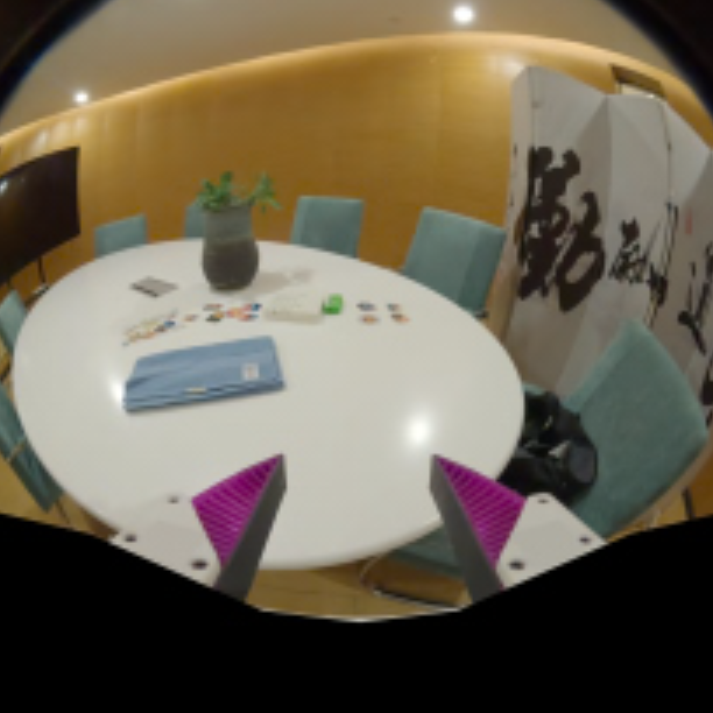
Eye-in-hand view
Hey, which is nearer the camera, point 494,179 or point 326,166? Looks like point 494,179.
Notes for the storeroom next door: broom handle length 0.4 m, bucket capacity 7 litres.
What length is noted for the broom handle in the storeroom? The broom handle is noted as 0.4 m long.
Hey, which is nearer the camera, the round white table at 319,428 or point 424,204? the round white table at 319,428
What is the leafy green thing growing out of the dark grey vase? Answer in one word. Plant
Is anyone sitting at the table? No, nobody is.
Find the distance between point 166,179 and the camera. Estimated at 2.64 metres.
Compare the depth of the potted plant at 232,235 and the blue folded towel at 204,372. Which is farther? That would be the potted plant.
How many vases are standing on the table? Just one
